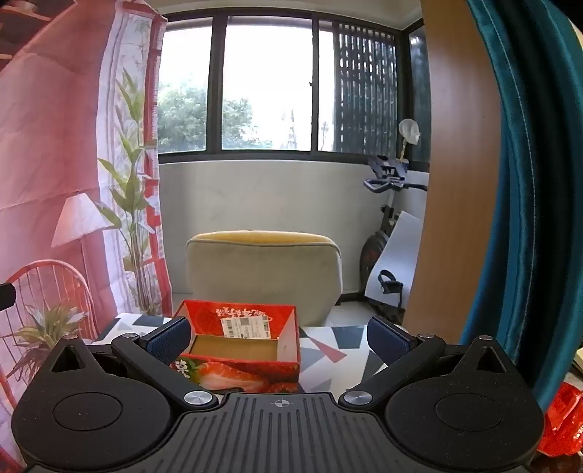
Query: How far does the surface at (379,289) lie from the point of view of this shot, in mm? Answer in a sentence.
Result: That's 1380 millimeters.
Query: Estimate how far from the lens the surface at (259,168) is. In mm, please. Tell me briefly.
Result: About 1793 millimeters.
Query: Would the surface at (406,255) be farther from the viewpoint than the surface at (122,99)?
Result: yep
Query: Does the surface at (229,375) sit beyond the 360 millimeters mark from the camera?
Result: yep
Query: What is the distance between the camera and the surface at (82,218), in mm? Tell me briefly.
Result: 615 millimeters.
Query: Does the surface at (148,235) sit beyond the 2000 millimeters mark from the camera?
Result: nope
